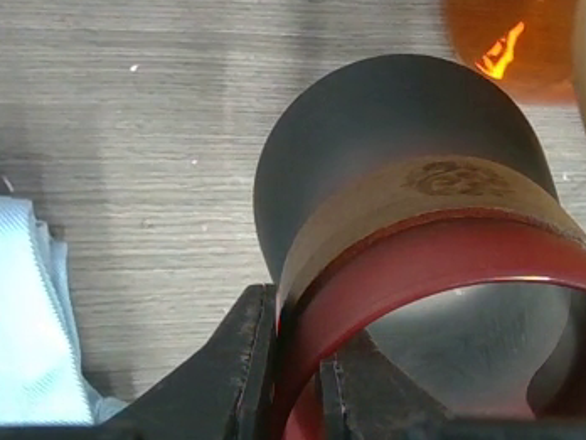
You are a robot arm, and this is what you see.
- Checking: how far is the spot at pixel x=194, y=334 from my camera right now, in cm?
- Around 33.4 centimeters
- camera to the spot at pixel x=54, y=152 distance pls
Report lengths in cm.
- Around 29.6 centimeters
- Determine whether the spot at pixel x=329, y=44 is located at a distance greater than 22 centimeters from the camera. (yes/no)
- Yes
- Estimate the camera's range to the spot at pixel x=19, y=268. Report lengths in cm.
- Around 24.5 centimeters
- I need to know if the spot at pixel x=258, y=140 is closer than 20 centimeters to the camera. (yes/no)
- No
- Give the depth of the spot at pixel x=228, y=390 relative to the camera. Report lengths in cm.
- Around 9.0 centimeters
